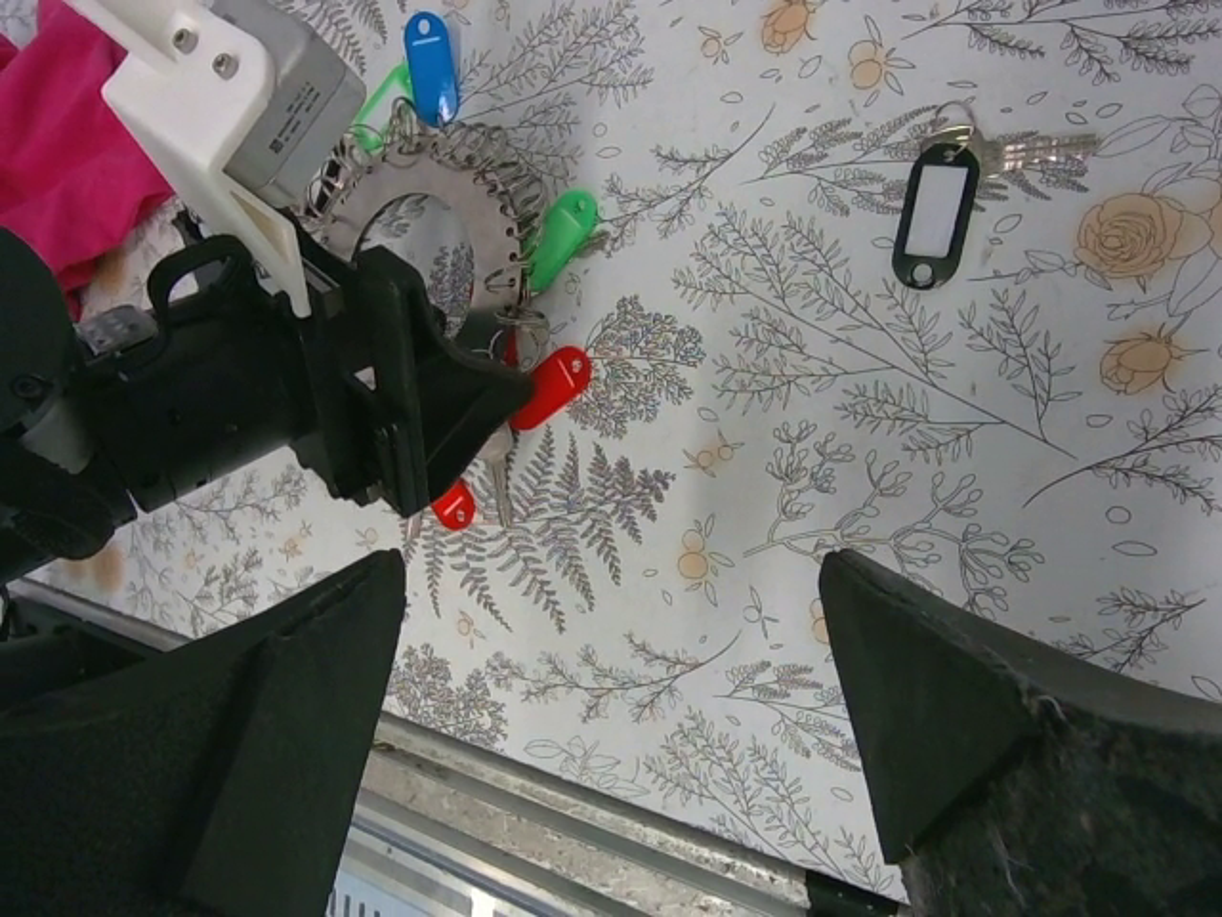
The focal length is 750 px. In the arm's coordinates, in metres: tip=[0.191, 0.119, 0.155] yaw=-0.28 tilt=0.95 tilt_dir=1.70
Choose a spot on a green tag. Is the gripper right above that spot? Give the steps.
Green tag: pixel (569, 220)
Spot straight below the gripper: (813, 505)
Offset right in the image: about -0.103 m
Offset up in the image: about 0.119 m
Image right, in the arm's axes = (cos(yaw), sin(yaw)) = (cos(-0.28), sin(-0.28)) = (0.961, -0.276)
Image up, in the arm's axes = (-sin(yaw), cos(yaw)) = (0.276, 0.961)
Move = offset right * image right + offset up * image up = -0.103 * (0.961, -0.276) + 0.119 * (0.276, 0.961) = (-0.066, 0.143) m
Target = tip + move = (0.191, 0.119) + (-0.066, 0.143) = (0.125, 0.262) m
Length of the move = sqrt((-0.066)^2 + 0.143^2) = 0.157 m
Lined up (within 0.02 m)? 0.157 >= 0.02, so no
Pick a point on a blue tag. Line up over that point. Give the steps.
Blue tag: pixel (426, 37)
Spot straight below the gripper: (813, 505)
Offset right in the image: about -0.174 m
Offset up in the image: about 0.212 m
Image right, in the arm's axes = (cos(yaw), sin(yaw)) = (cos(-0.28), sin(-0.28)) = (0.961, -0.276)
Image up, in the arm's axes = (-sin(yaw), cos(yaw)) = (0.276, 0.961)
Move = offset right * image right + offset up * image up = -0.174 * (0.961, -0.276) + 0.212 * (0.276, 0.961) = (-0.109, 0.252) m
Target = tip + move = (0.191, 0.119) + (-0.109, 0.252) = (0.082, 0.371) m
Length of the move = sqrt((-0.109)^2 + 0.252^2) = 0.275 m
Lined up to begin with (within 0.02 m)? 0.275 >= 0.02, so no
